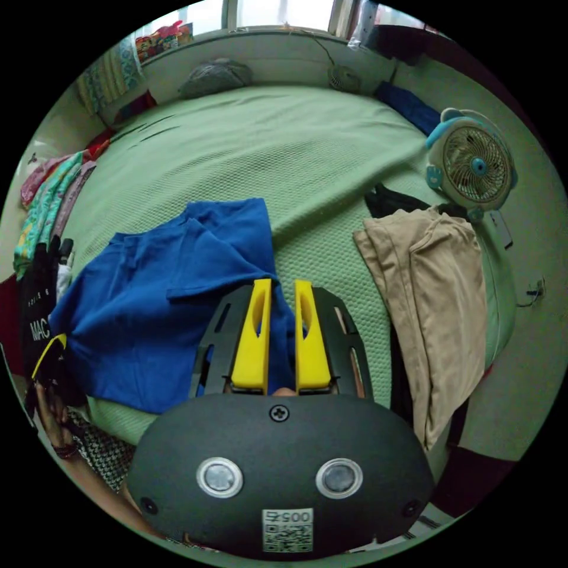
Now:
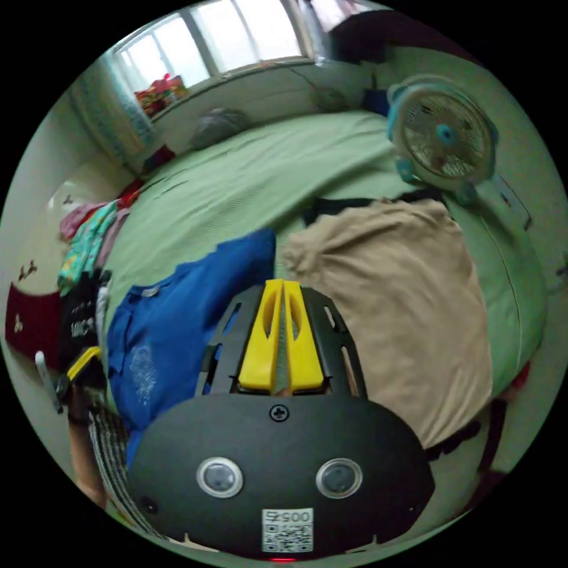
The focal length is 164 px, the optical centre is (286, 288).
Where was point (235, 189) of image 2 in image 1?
[261, 143]
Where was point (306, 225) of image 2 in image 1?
[375, 212]
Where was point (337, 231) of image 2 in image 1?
[418, 232]
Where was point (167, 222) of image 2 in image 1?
[154, 172]
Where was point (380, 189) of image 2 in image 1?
[418, 190]
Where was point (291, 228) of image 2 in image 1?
[356, 209]
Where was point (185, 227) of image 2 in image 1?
[189, 179]
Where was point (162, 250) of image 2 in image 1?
[151, 209]
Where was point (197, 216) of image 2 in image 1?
[207, 167]
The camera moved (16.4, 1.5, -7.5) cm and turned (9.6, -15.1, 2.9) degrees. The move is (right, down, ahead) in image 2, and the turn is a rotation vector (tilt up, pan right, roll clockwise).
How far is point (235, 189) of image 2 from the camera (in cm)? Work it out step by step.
In image 1: (261, 143)
Lens distortion: too large to triangulate
Depth ≈ 42.4 cm
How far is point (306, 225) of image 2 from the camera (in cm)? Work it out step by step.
In image 1: (375, 212)
Lens distortion: too large to triangulate
Depth ≈ 29.1 cm
